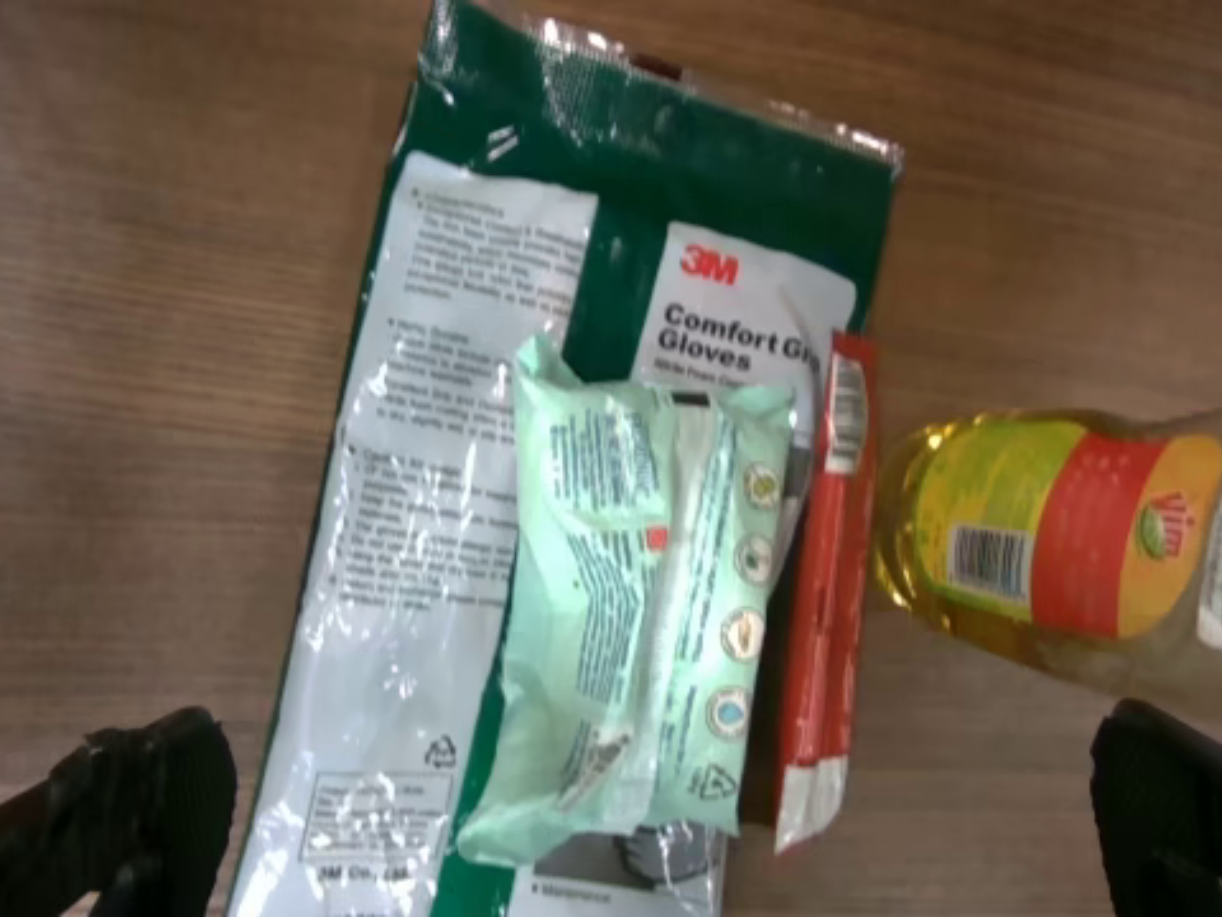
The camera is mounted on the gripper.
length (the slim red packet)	0.14 metres
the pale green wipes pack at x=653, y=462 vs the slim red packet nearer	The pale green wipes pack
